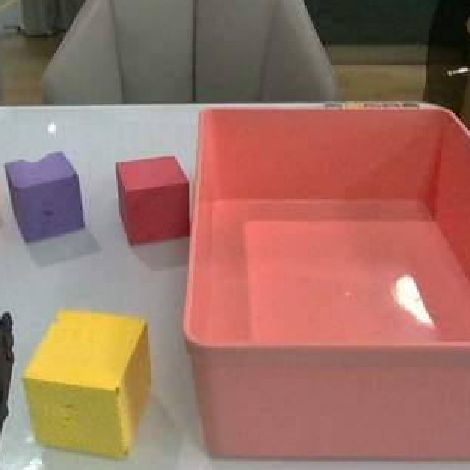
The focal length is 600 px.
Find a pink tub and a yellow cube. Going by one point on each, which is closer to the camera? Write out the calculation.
Pink tub: at (371, 254), depth ≈ 55.3 cm
Yellow cube: at (88, 374), depth ≈ 35.1 cm
Comparison: 35.1 < 55.3
Closer: yellow cube
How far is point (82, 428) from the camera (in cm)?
36.4
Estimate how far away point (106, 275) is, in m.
0.539
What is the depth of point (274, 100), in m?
1.008
